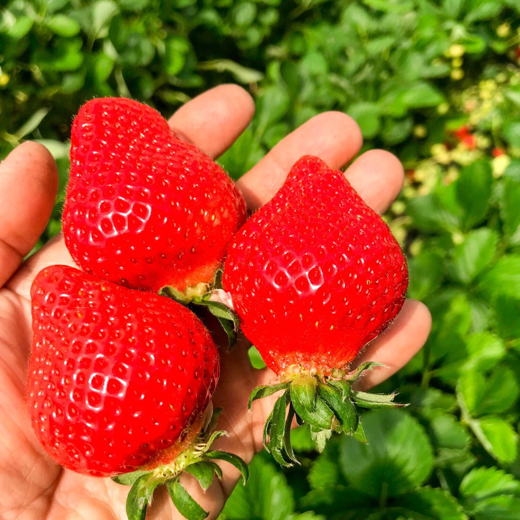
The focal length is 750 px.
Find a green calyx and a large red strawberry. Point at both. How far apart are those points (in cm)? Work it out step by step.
Green calyx: pixel (318, 409), depth: about 20.0 cm
Large red strawberry: pixel (314, 293), depth: about 20.2 cm
Gap across the image: about 3.1 cm
Depth gap = 20.2 - 20.0 = 0.2 cm
Distance = sqrt(gap across the image^2 + depth gap^2) = sqrt(3.1^2 + 0.2^2) = 3.1 cm
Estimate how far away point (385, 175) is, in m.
0.286
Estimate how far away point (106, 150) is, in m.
0.215
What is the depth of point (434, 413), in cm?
25.4
